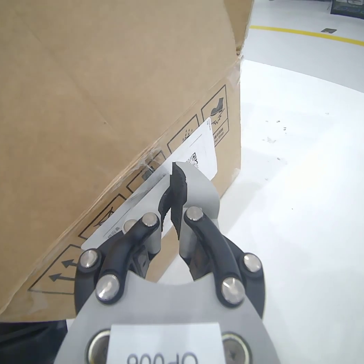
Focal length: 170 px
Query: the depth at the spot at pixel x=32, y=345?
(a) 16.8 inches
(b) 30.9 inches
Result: a
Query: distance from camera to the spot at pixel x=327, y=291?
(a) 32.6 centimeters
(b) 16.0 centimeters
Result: b
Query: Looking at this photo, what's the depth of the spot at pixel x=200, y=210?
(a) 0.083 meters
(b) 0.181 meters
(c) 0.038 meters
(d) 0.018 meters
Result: a
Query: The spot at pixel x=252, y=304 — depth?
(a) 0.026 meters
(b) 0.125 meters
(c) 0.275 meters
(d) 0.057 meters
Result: d
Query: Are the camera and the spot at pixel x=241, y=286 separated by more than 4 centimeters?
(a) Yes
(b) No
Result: a
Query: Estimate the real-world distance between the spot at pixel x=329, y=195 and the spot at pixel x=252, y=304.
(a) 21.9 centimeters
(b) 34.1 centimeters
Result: a
